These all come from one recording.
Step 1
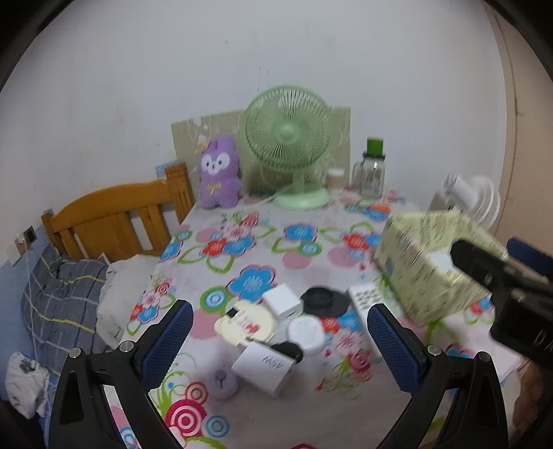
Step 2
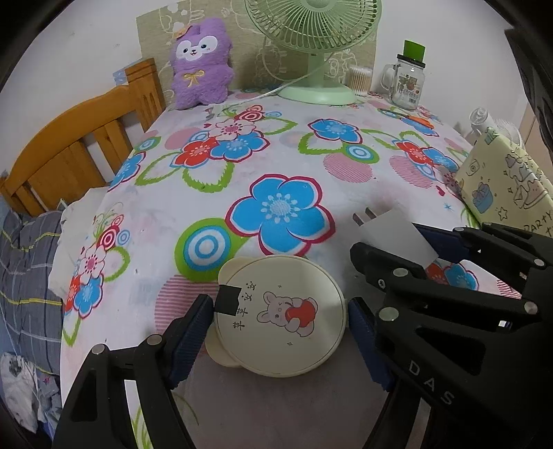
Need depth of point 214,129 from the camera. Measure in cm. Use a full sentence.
Judging by eye, point 214,129 is 27.0 cm from the camera.
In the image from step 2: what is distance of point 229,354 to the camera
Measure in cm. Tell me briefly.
The range from the camera to point 229,354 is 9.5 cm.
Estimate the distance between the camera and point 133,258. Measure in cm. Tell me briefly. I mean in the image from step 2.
The z-distance from the camera to point 133,258 is 14.6 cm.
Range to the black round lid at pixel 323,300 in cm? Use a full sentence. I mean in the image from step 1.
The estimated depth of the black round lid at pixel 323,300 from the camera is 28.3 cm.
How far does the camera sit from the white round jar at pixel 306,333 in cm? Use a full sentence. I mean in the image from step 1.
The camera sees the white round jar at pixel 306,333 at a depth of 23.6 cm.
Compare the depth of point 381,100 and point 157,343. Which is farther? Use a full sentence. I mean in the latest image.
In terms of distance to the camera, between point 381,100 and point 157,343 the larger belongs to point 381,100.
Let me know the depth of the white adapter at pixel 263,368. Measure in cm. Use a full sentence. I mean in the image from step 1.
From where the picture was taken, the white adapter at pixel 263,368 is about 19.6 cm away.
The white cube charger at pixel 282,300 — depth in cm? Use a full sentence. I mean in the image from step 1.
The estimated depth of the white cube charger at pixel 282,300 from the camera is 28.0 cm.
